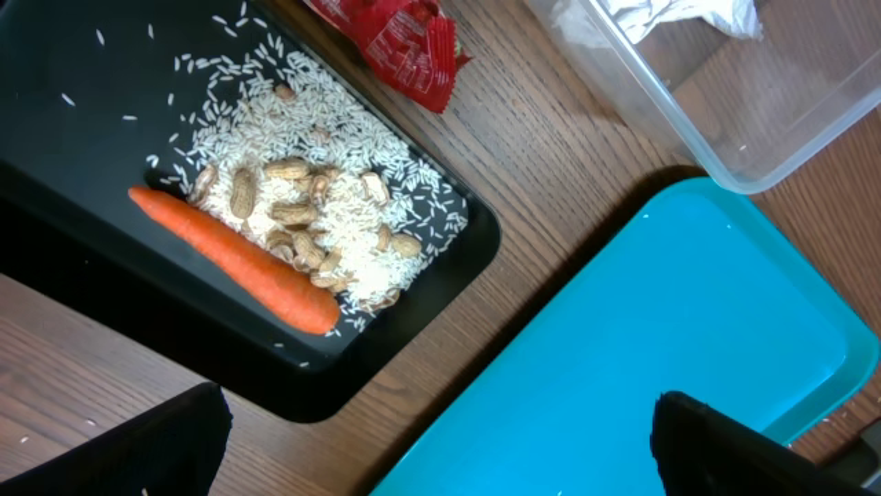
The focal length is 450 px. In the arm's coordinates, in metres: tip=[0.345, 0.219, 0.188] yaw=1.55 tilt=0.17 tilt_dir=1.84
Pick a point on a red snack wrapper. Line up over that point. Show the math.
Red snack wrapper: pixel (402, 33)
Spot straight below the gripper: (390, 180)
Gap right in the picture ≈ 0.006 m
Gap up in the picture ≈ 0.078 m
Picture right, in the arm's axes = (cos(yaw), sin(yaw)) = (cos(1.55), sin(1.55)) = (0.021, 1.000)
Picture up, in the arm's axes = (-sin(yaw), cos(yaw)) = (-1.000, 0.021)
Move = gap right × picture right + gap up × picture up = 0.006 × (0.021, 1.000) + 0.078 × (-1.000, 0.021) = (-0.078, 0.008) m
Target = tip + move = (0.345, 0.219) + (-0.078, 0.008) = (0.267, 0.227) m
Length of the move = √((-0.078)² + 0.008²) = 0.078 m
Lined up to begin with (within 0.02 m)? 0.078 ≥ 0.02, so no
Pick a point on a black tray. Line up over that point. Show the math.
Black tray: pixel (72, 157)
Spot straight below the gripper: (390, 180)
Gap right in the picture ≈ -0.170 m
Gap up in the picture ≈ 0.017 m
Picture right, in the arm's axes = (cos(yaw), sin(yaw)) = (cos(1.55), sin(1.55)) = (0.021, 1.000)
Picture up, in the arm's axes = (-sin(yaw), cos(yaw)) = (-1.000, 0.021)
Move = gap right × picture right + gap up × picture up = -0.170 × (0.021, 1.000) + 0.017 × (-1.000, 0.021) = (-0.021, -0.170) m
Target = tip + move = (0.345, 0.219) + (-0.021, -0.170) = (0.324, 0.049) m
Length of the move = √((-0.021)² + (-0.170)²) = 0.171 m
Lined up to begin with (within 0.02 m)? 0.171 ≥ 0.02, so no
